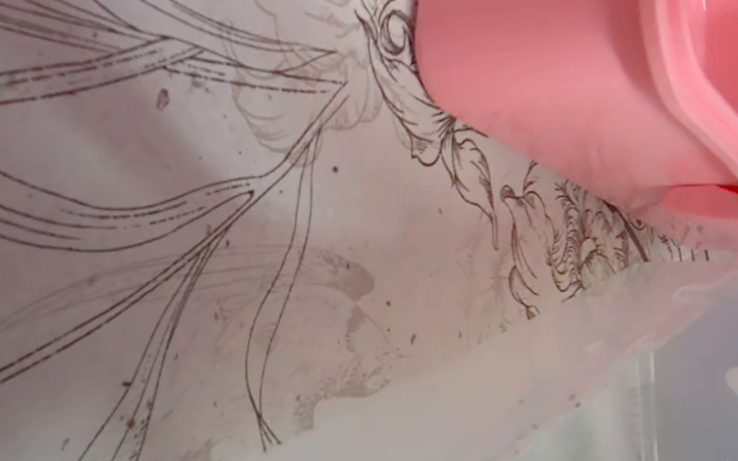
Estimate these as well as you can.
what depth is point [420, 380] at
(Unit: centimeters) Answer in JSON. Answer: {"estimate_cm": 18.8}
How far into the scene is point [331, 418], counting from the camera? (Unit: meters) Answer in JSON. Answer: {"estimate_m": 0.161}
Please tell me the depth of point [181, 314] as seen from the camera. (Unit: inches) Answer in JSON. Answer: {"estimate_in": 5.1}
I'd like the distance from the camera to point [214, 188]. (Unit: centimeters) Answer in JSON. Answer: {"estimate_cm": 13.4}
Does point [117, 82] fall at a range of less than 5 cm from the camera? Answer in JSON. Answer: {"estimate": false}
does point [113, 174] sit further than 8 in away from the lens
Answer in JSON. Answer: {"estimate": false}
